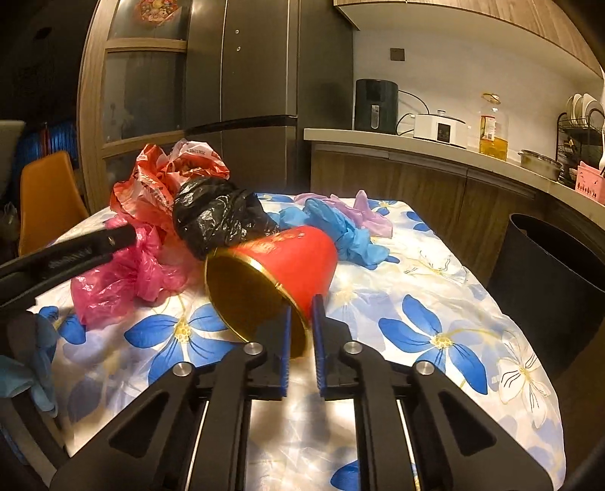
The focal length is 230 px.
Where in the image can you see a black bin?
[548,283]

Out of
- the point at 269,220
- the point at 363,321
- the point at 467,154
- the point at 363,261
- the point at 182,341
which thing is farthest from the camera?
the point at 467,154

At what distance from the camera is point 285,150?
0.815 meters

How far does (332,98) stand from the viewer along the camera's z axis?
98.1cm

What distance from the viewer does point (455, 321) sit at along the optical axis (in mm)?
169

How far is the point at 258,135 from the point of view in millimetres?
841

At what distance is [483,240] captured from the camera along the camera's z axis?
0.664m

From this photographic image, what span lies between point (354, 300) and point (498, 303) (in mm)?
200

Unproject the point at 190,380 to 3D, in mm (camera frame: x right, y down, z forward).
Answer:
(-37, 44, 62)

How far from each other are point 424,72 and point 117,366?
1.556 m

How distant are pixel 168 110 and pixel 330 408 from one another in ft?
4.955

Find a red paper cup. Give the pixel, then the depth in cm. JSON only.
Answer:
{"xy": [295, 257], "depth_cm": 13.7}

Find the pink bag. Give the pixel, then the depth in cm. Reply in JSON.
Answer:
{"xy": [121, 280], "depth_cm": 15.4}

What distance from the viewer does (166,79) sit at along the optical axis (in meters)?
0.918

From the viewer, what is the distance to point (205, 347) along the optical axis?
14.5 centimetres

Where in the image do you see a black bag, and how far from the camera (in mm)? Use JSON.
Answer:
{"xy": [216, 215], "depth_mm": 176}

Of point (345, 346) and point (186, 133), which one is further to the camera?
point (186, 133)

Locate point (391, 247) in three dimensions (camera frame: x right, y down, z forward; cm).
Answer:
(12.4, 0.0, 30.5)

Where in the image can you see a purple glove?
[363, 212]

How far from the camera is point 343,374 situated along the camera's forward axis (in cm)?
7.1

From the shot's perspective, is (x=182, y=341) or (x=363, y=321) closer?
(x=182, y=341)

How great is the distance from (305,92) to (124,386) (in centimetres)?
100.7
